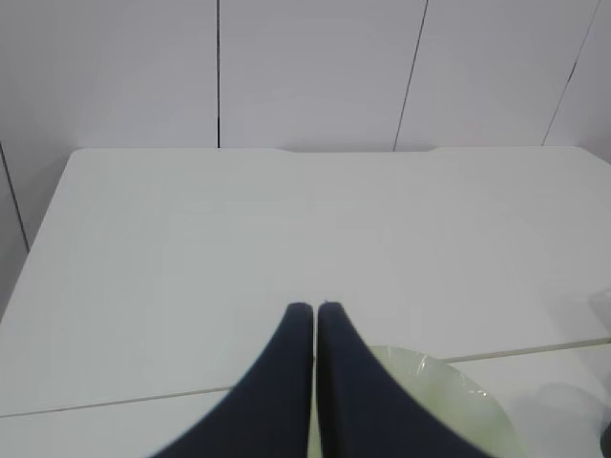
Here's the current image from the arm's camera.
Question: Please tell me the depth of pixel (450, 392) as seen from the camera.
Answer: approximately 18.6 in

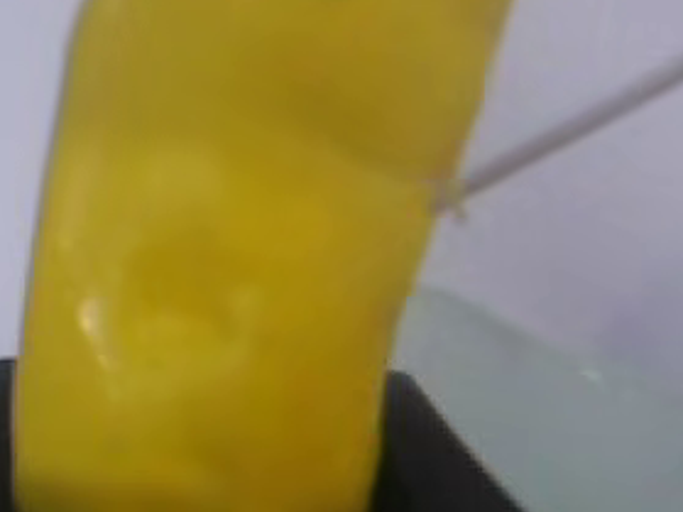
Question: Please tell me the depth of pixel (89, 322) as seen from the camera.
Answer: approximately 3.7 in

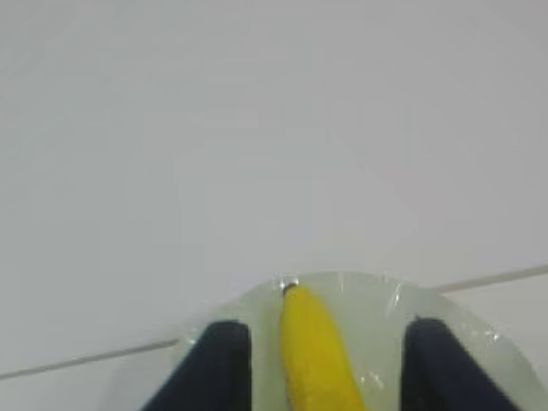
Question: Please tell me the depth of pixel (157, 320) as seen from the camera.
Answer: approximately 21.2 in

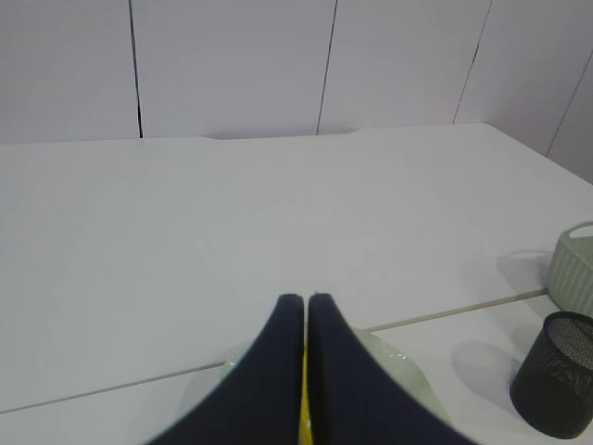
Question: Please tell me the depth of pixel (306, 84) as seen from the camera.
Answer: approximately 40.1 in

